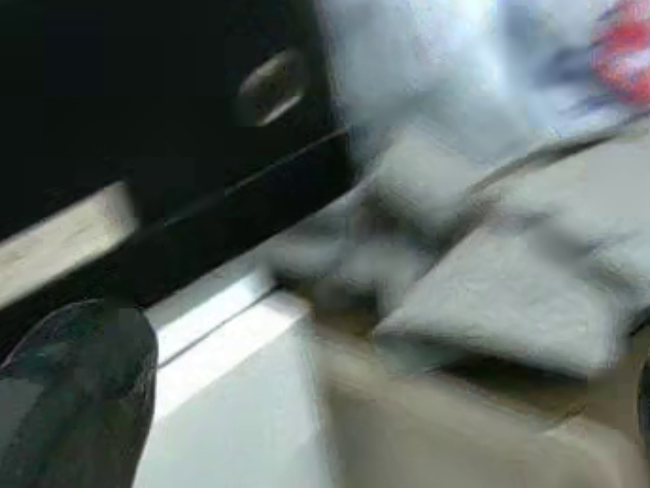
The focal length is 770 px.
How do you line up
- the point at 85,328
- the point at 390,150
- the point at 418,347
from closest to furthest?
the point at 85,328 → the point at 418,347 → the point at 390,150

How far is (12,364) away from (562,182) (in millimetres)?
317

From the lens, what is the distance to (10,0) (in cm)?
24.9

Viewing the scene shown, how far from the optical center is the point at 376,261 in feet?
1.147

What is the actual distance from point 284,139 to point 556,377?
0.513 feet

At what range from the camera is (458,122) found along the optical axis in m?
0.404

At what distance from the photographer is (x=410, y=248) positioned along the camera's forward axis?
1.099 ft

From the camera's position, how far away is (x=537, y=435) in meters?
0.272

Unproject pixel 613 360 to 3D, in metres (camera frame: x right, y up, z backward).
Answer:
(0.114, -0.046, -0.297)

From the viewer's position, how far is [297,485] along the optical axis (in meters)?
0.381

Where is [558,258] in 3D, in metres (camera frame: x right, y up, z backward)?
(0.094, -0.006, -0.305)

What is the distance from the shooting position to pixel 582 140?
17.08 inches

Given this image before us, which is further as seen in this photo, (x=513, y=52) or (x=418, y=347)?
(x=513, y=52)

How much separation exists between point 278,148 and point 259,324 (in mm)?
80

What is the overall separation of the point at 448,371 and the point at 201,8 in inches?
6.64

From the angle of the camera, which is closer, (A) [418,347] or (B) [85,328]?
(B) [85,328]

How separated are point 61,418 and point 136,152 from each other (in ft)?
0.767

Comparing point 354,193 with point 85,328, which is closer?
point 85,328

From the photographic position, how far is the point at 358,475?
0.364 meters

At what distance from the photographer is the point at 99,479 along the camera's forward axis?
77 mm

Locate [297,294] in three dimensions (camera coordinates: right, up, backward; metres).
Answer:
(-0.013, -0.025, -0.378)

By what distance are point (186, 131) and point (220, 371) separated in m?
0.102

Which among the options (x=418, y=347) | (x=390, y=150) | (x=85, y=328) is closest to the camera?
(x=85, y=328)
